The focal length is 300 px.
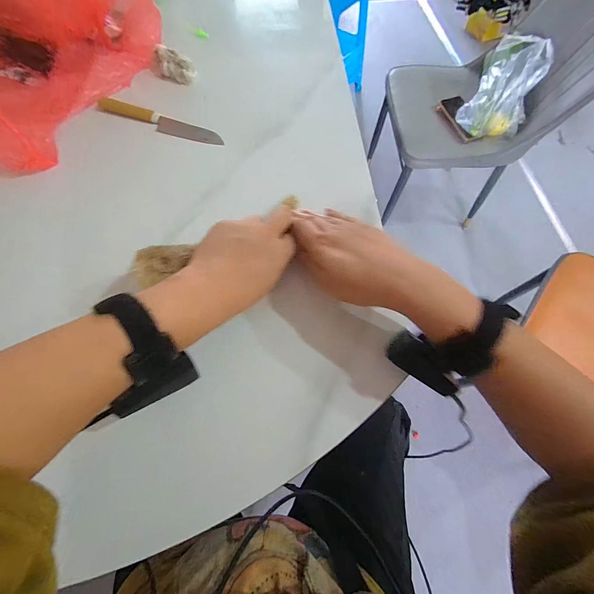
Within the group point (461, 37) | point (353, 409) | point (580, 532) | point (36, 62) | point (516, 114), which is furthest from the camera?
point (461, 37)

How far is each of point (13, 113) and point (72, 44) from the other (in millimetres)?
183

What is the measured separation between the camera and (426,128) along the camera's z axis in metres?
0.90

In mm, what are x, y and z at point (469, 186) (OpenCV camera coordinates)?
(729, -469, 1252)

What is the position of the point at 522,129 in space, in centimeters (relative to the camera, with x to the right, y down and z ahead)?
(65.1, -48.4, 85.6)

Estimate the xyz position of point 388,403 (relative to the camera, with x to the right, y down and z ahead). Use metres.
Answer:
(0.175, 0.205, 0.567)

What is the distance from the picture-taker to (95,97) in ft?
1.45

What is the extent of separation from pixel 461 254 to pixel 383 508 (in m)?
1.09

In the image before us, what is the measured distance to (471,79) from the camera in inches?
38.58

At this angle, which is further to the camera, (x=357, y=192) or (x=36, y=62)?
(x=36, y=62)

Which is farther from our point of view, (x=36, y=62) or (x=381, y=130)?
(x=381, y=130)

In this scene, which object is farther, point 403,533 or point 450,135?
point 450,135

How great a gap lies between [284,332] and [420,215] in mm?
1246

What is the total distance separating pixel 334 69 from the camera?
1.542 feet

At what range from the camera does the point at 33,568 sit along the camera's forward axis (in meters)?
0.17

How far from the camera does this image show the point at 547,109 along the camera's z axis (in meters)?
0.81

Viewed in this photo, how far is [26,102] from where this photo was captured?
41.3cm

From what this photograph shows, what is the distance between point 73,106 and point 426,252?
1276 millimetres

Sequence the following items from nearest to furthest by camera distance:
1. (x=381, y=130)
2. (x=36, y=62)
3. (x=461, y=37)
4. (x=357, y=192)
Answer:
1. (x=357, y=192)
2. (x=36, y=62)
3. (x=381, y=130)
4. (x=461, y=37)

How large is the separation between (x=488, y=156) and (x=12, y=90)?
3.487 ft

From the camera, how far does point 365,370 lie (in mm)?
307

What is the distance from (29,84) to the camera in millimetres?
430

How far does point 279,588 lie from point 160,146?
1.768 ft
